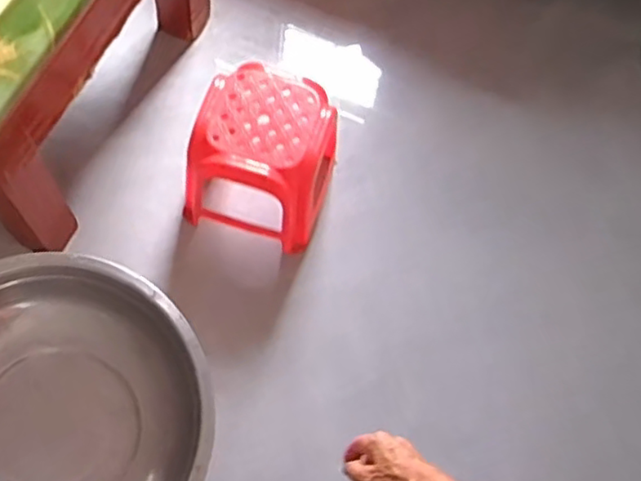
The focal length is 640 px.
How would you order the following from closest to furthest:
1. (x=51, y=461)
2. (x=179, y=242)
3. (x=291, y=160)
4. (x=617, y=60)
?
(x=51, y=461), (x=291, y=160), (x=179, y=242), (x=617, y=60)

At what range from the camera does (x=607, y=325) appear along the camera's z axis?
4.913ft

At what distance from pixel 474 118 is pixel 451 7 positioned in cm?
41.8

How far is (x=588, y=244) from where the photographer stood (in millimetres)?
1557

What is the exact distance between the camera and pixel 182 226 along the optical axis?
136.5 centimetres

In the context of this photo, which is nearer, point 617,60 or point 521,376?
point 521,376

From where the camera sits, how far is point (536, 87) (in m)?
1.818

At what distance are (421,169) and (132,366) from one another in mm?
1098

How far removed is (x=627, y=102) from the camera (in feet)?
5.514

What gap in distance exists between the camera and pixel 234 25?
1609 mm

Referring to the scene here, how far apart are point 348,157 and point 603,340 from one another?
69.2 centimetres

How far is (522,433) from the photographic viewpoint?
4.505 ft

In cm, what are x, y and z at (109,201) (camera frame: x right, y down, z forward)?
(-47.6, -8.6, 138.9)

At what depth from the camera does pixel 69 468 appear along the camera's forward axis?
0.498m

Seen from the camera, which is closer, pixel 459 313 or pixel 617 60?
pixel 459 313

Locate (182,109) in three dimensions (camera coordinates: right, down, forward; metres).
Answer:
(-0.327, -0.303, 1.483)

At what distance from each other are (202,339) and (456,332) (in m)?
0.560

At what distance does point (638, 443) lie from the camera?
1382 mm

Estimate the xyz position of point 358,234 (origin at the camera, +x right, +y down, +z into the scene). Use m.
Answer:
(0.076, -0.010, 1.446)

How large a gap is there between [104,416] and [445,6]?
63.22 inches

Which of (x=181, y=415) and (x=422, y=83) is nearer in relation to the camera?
(x=181, y=415)

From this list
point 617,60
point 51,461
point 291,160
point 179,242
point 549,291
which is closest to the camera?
point 51,461

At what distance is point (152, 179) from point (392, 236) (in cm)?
55.4
